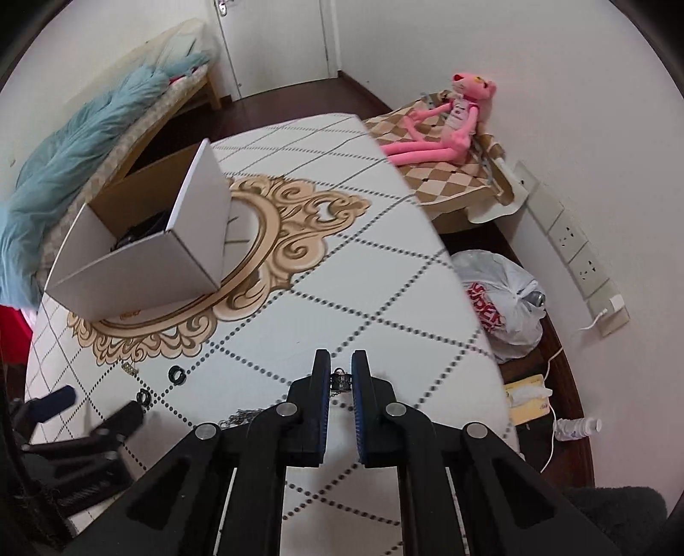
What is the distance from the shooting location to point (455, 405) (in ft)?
0.436

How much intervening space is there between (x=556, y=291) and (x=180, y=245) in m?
0.692

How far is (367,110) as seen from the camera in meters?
1.292

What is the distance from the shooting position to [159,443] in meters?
0.128

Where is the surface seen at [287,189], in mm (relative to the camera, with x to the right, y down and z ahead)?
(-51, -98, 240)

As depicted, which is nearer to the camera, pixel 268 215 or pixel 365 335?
pixel 365 335

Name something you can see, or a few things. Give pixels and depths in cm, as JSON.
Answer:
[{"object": "small pendant", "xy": [340, 381], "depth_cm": 11.6}]

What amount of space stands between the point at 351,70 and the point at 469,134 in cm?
164.1

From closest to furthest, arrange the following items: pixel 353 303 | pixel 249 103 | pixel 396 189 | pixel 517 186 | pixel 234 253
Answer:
pixel 353 303 < pixel 234 253 < pixel 396 189 < pixel 517 186 < pixel 249 103

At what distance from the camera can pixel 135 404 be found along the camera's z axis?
0.406 ft

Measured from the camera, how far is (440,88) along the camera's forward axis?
0.652 metres

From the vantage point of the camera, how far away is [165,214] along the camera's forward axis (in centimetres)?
21.7

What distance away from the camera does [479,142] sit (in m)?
0.555

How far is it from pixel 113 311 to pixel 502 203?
73.9cm

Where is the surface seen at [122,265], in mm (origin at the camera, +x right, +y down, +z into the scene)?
(-148, -17, 134)

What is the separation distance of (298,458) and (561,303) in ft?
2.163

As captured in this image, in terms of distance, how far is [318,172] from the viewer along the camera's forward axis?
24.9 cm

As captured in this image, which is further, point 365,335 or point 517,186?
point 517,186
